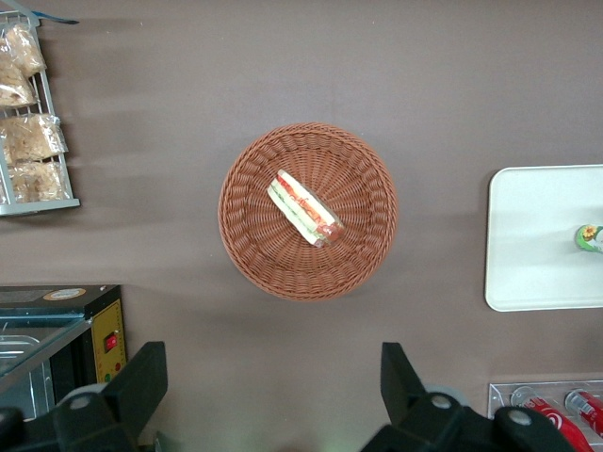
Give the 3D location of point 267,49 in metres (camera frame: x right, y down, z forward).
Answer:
(-0.059, -0.290, 0.581)

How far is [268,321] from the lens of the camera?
2.135 ft

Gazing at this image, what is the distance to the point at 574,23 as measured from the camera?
0.583 meters

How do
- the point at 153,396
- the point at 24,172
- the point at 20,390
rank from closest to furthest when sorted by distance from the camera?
the point at 153,396, the point at 20,390, the point at 24,172

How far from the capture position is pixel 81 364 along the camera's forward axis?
0.535m

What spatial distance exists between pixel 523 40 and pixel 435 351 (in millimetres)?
548

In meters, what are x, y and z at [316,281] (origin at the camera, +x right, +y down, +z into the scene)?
(0.020, 0.083, 0.607)

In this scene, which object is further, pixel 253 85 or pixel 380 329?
pixel 380 329

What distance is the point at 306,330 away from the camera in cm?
65.4

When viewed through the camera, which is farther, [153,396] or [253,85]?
[253,85]

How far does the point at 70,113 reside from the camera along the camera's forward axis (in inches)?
23.08

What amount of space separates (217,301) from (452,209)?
44.1 cm

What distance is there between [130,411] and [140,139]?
0.570m

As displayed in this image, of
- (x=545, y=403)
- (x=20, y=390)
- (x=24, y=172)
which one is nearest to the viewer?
(x=20, y=390)

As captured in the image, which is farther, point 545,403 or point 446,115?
point 545,403

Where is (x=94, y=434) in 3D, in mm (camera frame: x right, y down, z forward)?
(-47, 46, 82)

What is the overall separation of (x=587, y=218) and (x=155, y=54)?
0.775m

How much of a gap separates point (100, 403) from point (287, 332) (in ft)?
1.879

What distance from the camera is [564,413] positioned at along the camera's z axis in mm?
667

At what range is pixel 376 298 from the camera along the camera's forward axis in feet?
2.132

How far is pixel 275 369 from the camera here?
66.4 centimetres

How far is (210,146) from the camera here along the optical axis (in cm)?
60.4

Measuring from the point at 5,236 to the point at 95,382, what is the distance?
276 millimetres
